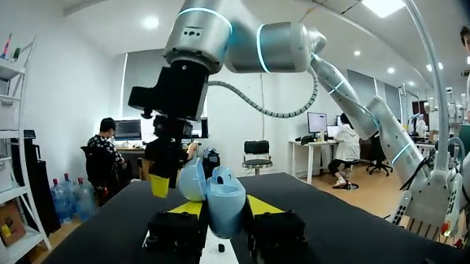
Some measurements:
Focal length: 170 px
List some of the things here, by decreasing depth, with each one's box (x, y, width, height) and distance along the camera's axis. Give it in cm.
computer monitor: [184, 118, 24, 21], 270.5 cm
computer monitor: [327, 125, 13, 12], 265.0 cm
computer monitor: [307, 112, 20, 21], 260.8 cm
computer monitor: [115, 119, 26, 22], 245.9 cm
white desk: [289, 141, 48, 43], 226.7 cm
black office chair: [242, 141, 31, 34], 207.9 cm
black office chair: [81, 146, 42, 60], 156.7 cm

